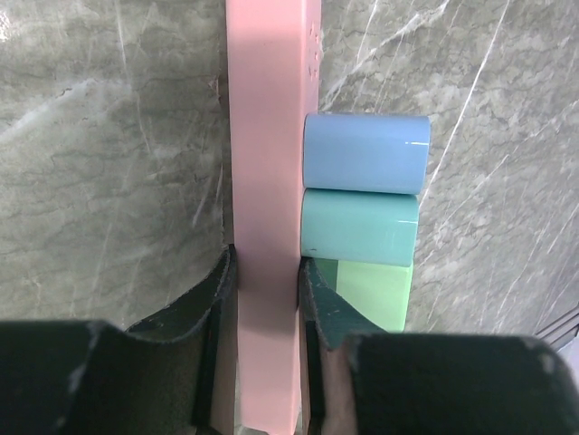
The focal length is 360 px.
* **depth at the spot at pixel (192, 23):** 137 millimetres
* **the spot at pixel (321, 92) to the spot at pixel (219, 181) straight line:** 69 millimetres
* **range to the spot at pixel (219, 181):** 164 millimetres
* **the spot at pixel (90, 116) z-depth:** 129 millimetres
